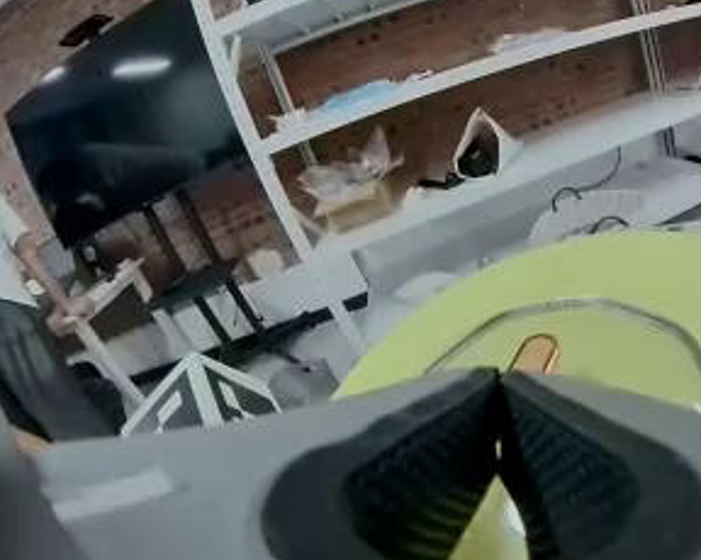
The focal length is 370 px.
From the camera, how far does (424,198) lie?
1371 millimetres

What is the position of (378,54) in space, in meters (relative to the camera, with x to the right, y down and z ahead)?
(0.076, -1.085, 1.617)

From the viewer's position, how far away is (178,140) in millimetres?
1476

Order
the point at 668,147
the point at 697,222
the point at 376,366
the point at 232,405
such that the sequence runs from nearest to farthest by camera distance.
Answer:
the point at 232,405 → the point at 376,366 → the point at 697,222 → the point at 668,147

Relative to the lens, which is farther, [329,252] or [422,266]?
[422,266]

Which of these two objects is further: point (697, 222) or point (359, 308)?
point (359, 308)

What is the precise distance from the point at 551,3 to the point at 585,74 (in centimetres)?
44.2

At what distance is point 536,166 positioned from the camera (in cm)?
117.2

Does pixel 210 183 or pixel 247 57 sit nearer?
pixel 247 57

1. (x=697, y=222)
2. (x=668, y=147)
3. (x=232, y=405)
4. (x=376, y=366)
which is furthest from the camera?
(x=668, y=147)

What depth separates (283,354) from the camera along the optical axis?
2.001 meters

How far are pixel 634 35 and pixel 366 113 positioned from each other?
5.536ft

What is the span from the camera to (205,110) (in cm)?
140.5

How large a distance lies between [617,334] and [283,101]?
1774 mm

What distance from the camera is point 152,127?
146.6cm

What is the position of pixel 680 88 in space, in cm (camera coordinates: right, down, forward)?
(163.1, -93.3, 118.6)

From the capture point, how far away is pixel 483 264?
4.358ft

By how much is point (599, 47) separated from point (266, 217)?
2082 millimetres

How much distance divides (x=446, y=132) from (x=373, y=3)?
735 mm

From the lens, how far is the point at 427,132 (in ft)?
5.785

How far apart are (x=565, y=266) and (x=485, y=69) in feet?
2.977

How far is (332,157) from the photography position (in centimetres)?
185.4

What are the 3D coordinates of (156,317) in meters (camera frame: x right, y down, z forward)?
(-1.179, 0.256, 2.363)
